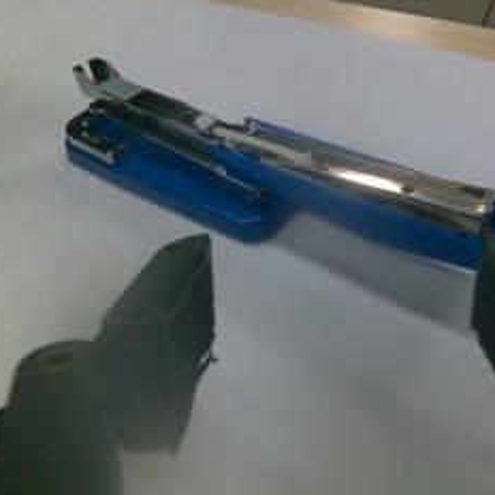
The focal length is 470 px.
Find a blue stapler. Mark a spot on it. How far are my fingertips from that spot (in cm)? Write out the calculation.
Where the fingertips would meet: at (338, 265), depth ≈ 11.2 cm
Blue stapler: at (231, 173), depth ≈ 19.0 cm
Ahead = object depth - fingertip depth = 19.0 - 11.2 = 7.8 cm
Right of the fingertips ≈ -3.8 cm
Down from the fingertips ≈ -3.3 cm
Straight-line distance = √(ahead² + right² + down²) = √(7.8² + (-3.8)² + (-3.3)²) = 9.3 cm
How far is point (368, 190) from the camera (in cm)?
15.7
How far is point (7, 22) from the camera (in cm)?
39.7
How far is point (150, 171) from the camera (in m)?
0.212
